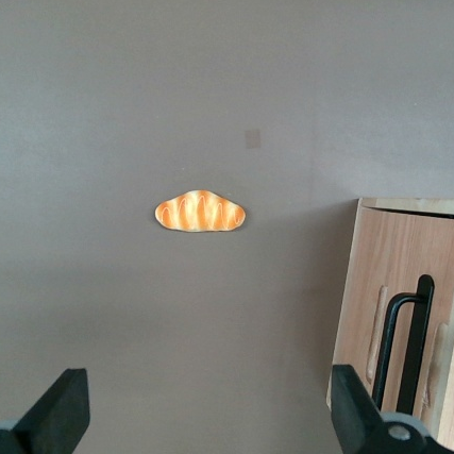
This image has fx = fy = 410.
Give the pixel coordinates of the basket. No basket in this image
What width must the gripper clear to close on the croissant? 0.061 m
